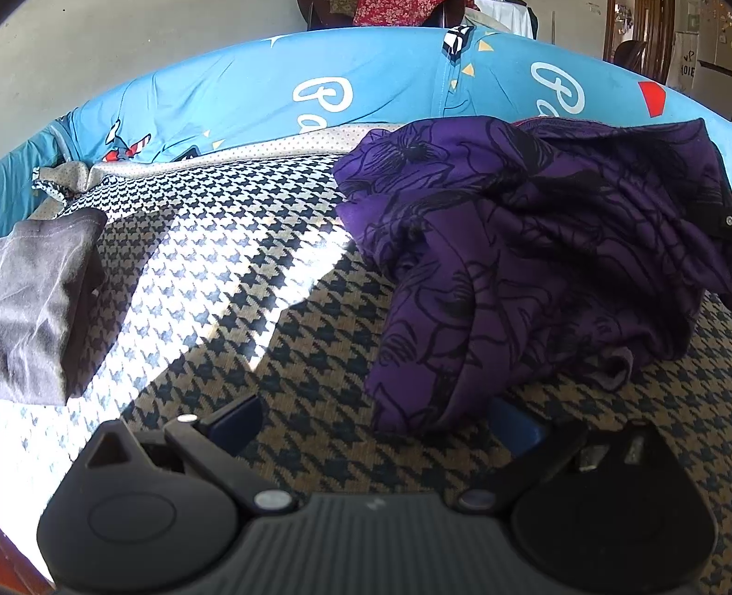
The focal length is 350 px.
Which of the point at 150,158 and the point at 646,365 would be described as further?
the point at 150,158

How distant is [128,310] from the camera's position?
24.7 centimetres

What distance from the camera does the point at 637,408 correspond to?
0.161 meters

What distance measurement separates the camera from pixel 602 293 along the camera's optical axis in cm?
18.9

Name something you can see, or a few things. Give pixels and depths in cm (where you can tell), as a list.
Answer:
- folded grey garment (37, 303)
- blue printed cushion rail (367, 84): 38.6 cm

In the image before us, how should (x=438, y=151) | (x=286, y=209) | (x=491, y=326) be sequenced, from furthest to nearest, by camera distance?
(x=286, y=209), (x=438, y=151), (x=491, y=326)

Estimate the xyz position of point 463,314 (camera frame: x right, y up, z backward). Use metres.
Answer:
(0.043, -0.007, -0.148)

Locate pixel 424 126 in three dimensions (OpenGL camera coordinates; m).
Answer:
(0.045, 0.135, -0.245)

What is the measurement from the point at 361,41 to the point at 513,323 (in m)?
0.414

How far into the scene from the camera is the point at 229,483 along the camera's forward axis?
0.198ft

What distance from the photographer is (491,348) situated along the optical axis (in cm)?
14.5

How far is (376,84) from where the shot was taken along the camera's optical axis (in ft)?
1.263

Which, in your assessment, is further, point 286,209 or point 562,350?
point 286,209

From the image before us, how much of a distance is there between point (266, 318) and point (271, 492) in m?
0.185

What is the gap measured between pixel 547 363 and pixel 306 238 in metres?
0.212

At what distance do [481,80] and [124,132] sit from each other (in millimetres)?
575

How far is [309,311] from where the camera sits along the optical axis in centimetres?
23.8

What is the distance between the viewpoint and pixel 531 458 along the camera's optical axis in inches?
2.72
